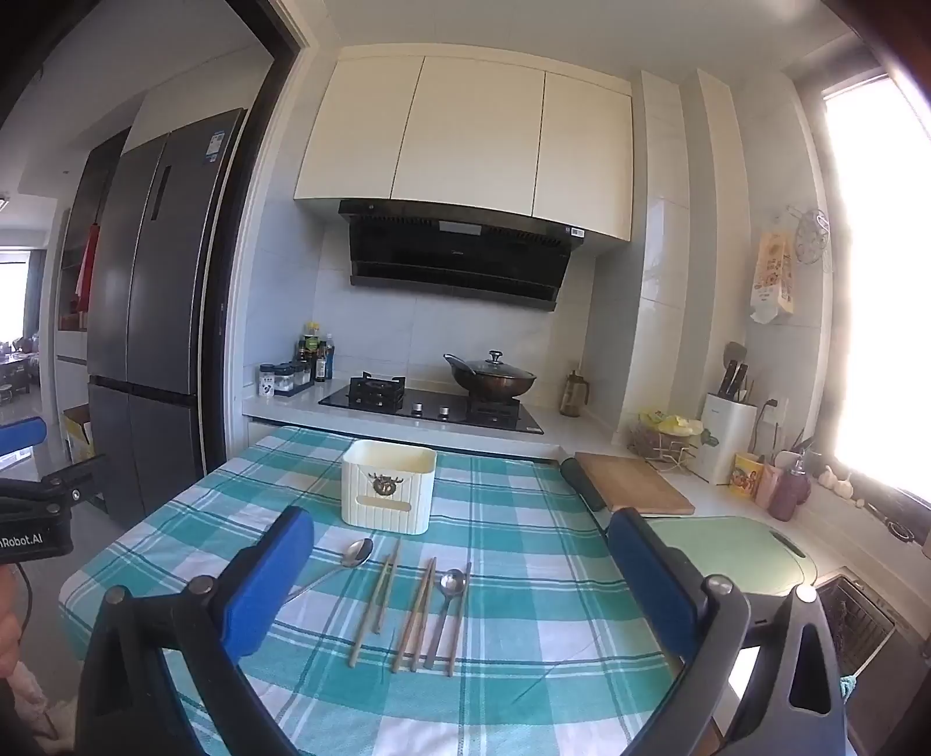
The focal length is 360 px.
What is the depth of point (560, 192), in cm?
108.4
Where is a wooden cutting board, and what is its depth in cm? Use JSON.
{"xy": [625, 481], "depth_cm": 76.0}
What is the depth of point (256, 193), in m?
0.830
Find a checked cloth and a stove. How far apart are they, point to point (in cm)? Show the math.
Checked cloth: pixel (560, 665), depth ≈ 34.0 cm
Stove: pixel (370, 395), depth ≈ 126.9 cm
Offset in the image plane ≈ 56.8 cm
Depth offset = 126.9 − 34.0 = 92.9 cm
Distance = √(offset in the image plane² + depth offset²) = √(56.8² + 92.9²) = 108.9 cm
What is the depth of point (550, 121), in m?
1.017
